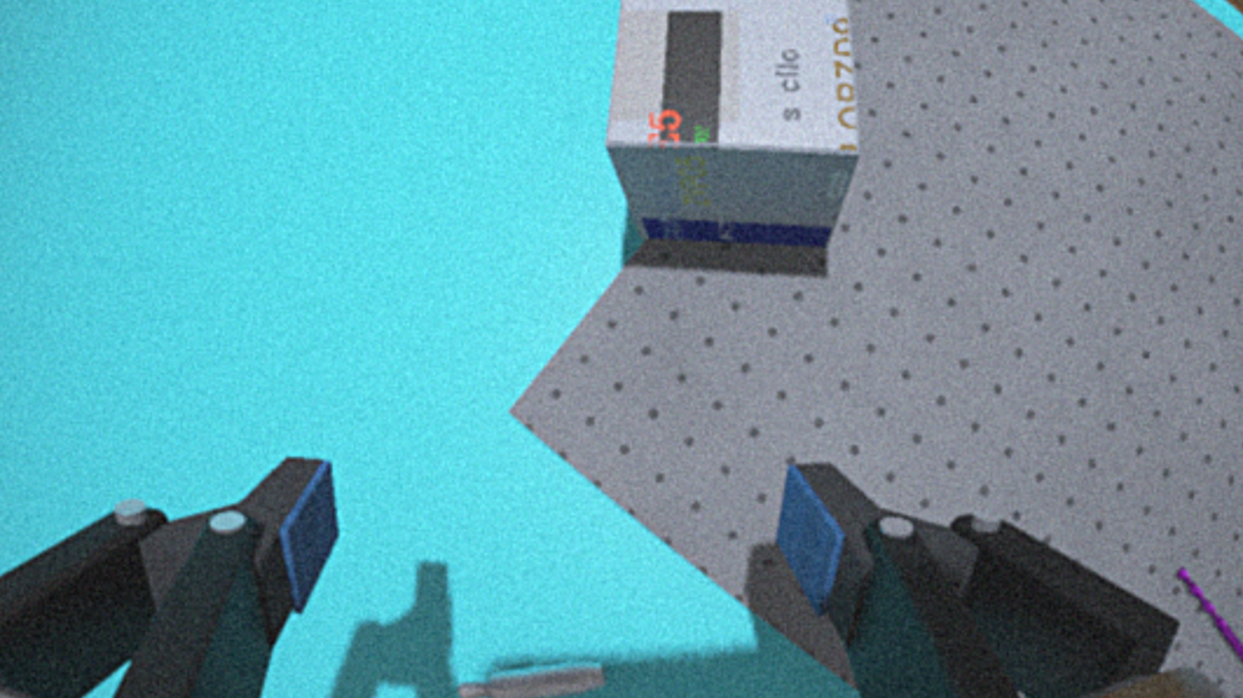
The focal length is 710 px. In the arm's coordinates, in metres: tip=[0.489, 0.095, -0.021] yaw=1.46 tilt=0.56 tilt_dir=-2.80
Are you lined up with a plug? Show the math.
Plug: pixel (537, 682)
Spot straight below the gripper: (629, 500)
Error right in the picture ≈ -0.023 m
Error up in the picture ≈ -0.050 m
Picture right, in the arm's axes = (cos(yaw), sin(yaw)) = (cos(1.46), sin(1.46)) = (0.111, 0.994)
Picture up, in the arm's axes = (-sin(yaw), cos(yaw)) = (-0.994, 0.111)
Move = error right × picture right + error up × picture up = -0.023 × (0.111, 0.994) + (-0.050) × (-0.994, 0.111) = (0.047, -0.028) m
Target = tip + move = (0.489, 0.095) + (0.047, -0.028) = (0.536, 0.067) m
Distance to move = √(0.047² + (-0.028)²) = 0.055 m
Lined up (within 0.02 m)? 0.055 ≥ 0.02, so no
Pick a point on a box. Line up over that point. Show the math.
Box: pixel (733, 24)
Spot straight below the gripper: (629, 500)
Error right in the picture ≈ 0.035 m
Error up in the picture ≈ 0.100 m
Picture right, in the arm's axes = (cos(yaw), sin(yaw)) = (cos(1.46), sin(1.46)) = (0.111, 0.994)
Picture up, in the arm's axes = (-sin(yaw), cos(yaw)) = (-0.994, 0.111)
Move = error right × picture right + error up × picture up = 0.035 × (0.111, 0.994) + 0.100 × (-0.994, 0.111) = (-0.096, 0.046) m
Target = tip + move = (0.489, 0.095) + (-0.096, 0.046) = (0.393, 0.141) m
Distance to move = √((-0.096)² + 0.046²) = 0.106 m
Already lined up (within 0.02 m)? 0.106 ≥ 0.02, so no
